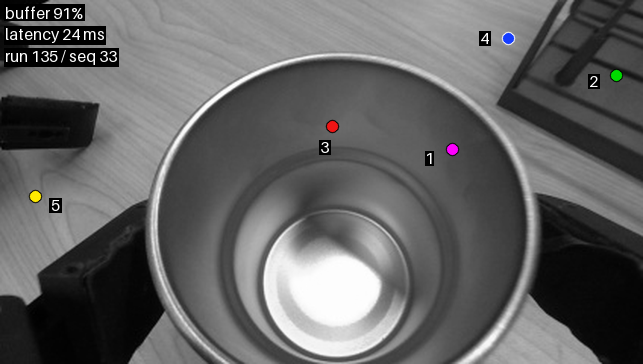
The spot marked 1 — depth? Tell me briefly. 75 millimeters or so.
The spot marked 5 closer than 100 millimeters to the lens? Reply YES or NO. NO
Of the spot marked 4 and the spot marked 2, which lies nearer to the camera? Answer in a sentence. Pretty sure it's the spot marked 2.
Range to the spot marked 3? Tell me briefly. About 90 millimeters from the camera.
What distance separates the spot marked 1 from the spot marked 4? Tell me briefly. approx 180 millimeters
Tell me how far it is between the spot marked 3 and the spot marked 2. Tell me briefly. Roughly 162 millimeters in a straight line.
